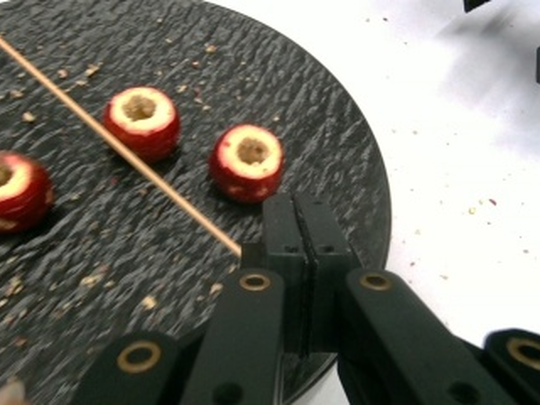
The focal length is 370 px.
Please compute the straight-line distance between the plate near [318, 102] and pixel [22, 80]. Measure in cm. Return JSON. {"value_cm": 13.5}
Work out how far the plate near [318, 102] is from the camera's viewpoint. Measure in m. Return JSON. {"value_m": 0.179}
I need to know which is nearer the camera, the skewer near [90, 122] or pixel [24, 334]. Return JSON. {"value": "pixel [24, 334]"}
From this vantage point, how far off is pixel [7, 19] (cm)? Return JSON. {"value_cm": 16.3}
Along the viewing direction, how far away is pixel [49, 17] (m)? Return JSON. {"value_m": 0.171}
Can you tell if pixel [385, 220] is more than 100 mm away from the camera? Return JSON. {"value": true}
